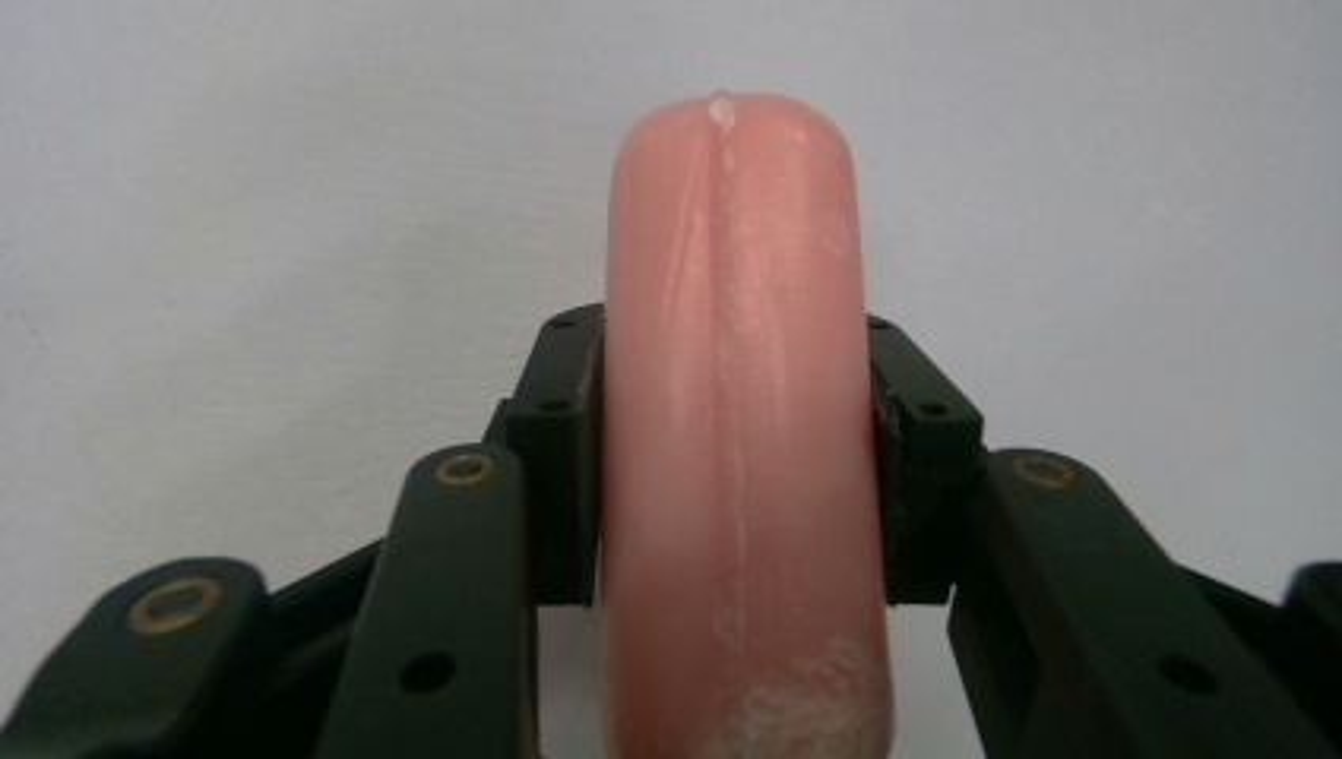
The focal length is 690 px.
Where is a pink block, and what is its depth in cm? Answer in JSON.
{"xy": [742, 592], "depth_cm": 7.3}
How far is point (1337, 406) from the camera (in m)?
0.144
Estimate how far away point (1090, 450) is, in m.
0.134
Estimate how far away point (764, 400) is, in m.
0.079
